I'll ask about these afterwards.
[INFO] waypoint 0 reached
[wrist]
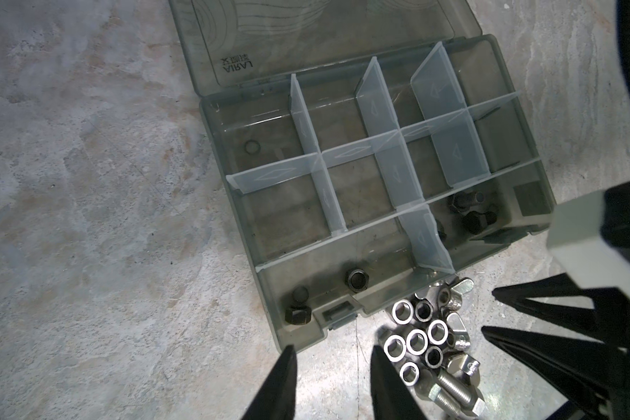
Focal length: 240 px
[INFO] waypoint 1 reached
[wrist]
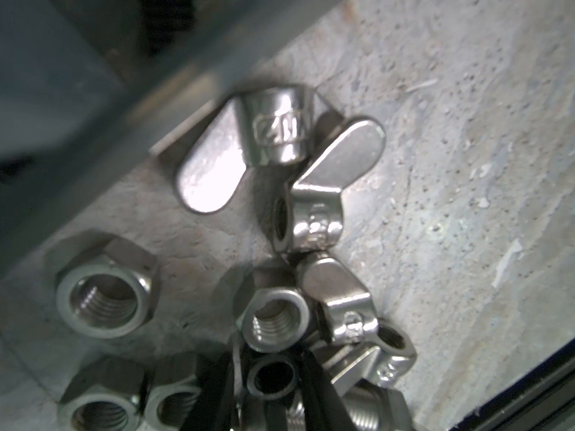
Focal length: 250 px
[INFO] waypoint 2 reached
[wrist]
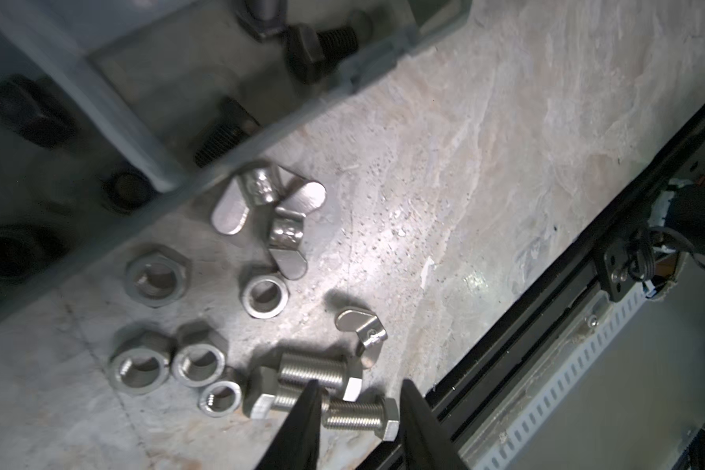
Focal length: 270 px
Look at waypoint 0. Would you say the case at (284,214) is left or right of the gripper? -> left
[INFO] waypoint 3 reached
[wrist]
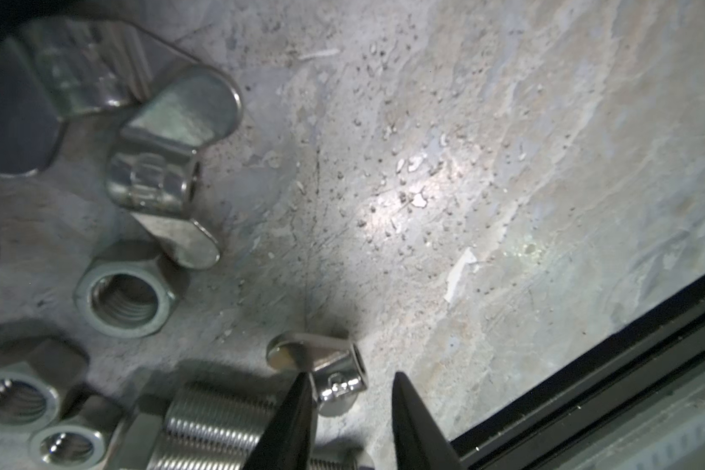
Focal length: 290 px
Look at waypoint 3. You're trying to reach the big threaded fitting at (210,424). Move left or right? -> left
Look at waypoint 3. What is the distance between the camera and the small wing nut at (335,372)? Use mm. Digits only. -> 98
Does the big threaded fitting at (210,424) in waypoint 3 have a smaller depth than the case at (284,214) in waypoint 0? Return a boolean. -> true
